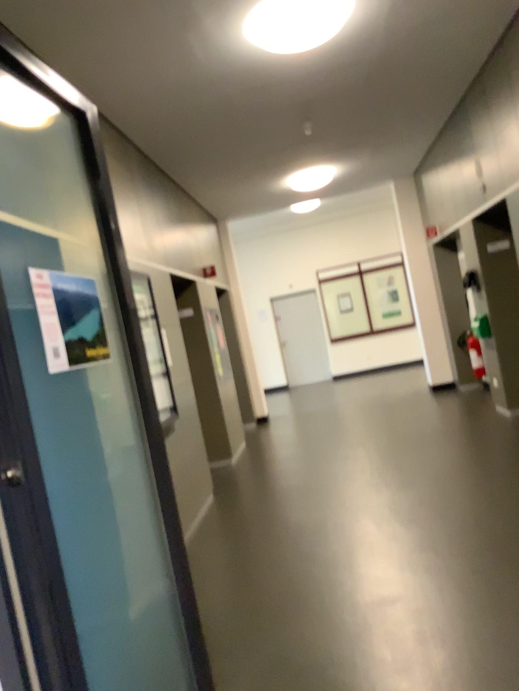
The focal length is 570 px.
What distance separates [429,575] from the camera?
9.59ft

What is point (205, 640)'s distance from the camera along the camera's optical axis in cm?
271

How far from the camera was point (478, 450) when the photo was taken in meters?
4.84

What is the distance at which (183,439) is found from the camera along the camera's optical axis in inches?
177

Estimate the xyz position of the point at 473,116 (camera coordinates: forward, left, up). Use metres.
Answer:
(4.92, -1.83, 1.96)

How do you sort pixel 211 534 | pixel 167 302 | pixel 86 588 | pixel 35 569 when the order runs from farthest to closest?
pixel 167 302 > pixel 211 534 > pixel 86 588 > pixel 35 569

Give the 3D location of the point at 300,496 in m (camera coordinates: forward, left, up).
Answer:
(4.59, -0.32, -1.23)

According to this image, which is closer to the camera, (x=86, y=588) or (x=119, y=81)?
(x=86, y=588)

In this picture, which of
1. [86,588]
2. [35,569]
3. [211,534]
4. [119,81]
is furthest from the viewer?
[211,534]

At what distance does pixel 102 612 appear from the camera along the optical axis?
158 centimetres

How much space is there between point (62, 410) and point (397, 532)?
2602mm

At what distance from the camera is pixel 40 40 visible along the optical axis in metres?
2.94

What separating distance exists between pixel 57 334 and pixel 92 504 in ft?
1.67

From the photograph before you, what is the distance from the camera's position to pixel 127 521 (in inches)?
80.0

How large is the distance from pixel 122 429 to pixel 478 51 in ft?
12.6

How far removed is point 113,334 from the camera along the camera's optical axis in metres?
2.05

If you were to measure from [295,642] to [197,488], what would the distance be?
2172 mm

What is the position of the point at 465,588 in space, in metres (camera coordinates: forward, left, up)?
(2.73, -0.98, -1.17)

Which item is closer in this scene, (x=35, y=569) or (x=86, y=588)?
(x=35, y=569)

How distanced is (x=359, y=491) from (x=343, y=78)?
10.2ft

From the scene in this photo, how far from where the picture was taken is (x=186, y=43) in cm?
325

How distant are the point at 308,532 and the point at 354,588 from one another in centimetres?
91
